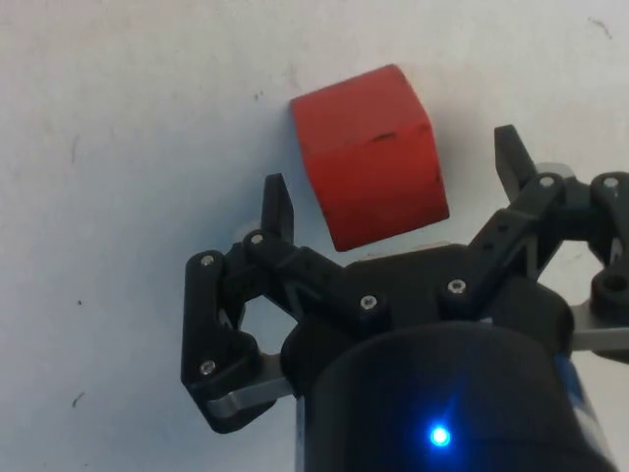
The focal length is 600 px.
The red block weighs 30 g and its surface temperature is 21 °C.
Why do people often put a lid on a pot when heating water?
A lid keeps heat and steam in, so the water boils sooner.

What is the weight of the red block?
The red block weighs 30 g.

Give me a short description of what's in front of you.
A red block is sitting on a pale surface with a few small marks on it. My black gripper is in the foreground, with its fingers open near the block and a blue light shining on its body.

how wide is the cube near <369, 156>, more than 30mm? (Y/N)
Y

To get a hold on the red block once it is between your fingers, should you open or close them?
Close

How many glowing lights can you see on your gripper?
Just one

